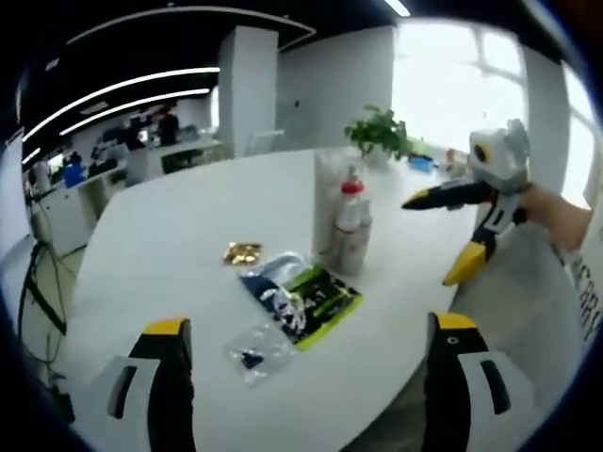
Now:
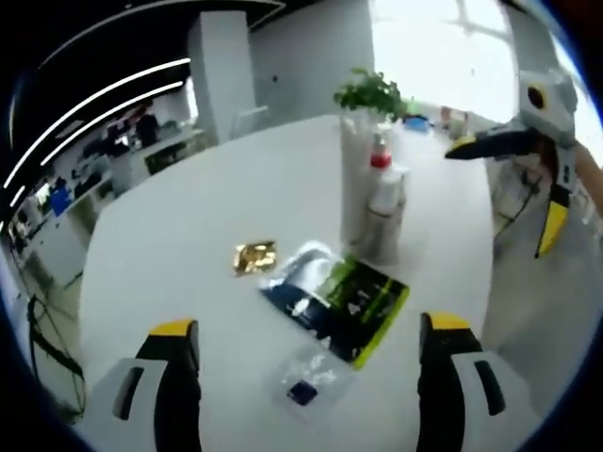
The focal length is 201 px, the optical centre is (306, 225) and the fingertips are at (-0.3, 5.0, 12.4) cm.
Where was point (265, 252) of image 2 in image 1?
[251, 251]
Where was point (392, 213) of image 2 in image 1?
[353, 231]
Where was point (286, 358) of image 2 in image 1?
[246, 331]
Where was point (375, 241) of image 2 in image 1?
[339, 254]
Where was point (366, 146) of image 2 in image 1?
[338, 174]
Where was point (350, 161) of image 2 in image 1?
[321, 185]
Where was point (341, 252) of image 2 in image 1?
[311, 260]
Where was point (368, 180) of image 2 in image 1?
[337, 202]
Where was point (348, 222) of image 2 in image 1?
[318, 235]
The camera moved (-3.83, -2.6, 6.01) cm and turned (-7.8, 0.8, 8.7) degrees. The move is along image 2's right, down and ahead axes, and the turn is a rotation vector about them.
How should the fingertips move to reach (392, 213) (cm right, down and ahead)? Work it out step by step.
Same point in image 1: (353, 231)
Lens distortion: too large to triangulate
Depth by eye ≈ 20.8 cm
Right of the camera ≈ 9.6 cm
Down from the camera ≈ -1.3 cm
Offset = (right, down, depth) - fingertips = (9.6, -1.3, 20.8) - (-0.3, 5.0, 12.4) = (9.9, -6.3, 8.4) cm
Would closing now pinch that exact spot? no
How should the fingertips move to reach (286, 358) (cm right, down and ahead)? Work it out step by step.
Same point in image 1: (246, 331)
Lens distortion: too large to triangulate
Depth by eye ≈ 17.0 cm
Right of the camera ≈ -1.9 cm
Down from the camera ≈ 13.4 cm
Offset = (right, down, depth) - fingertips = (-1.9, 13.4, 17.0) - (-0.3, 5.0, 12.4) = (-1.6, 8.4, 4.6) cm
Would closing now pinch that exact spot? no
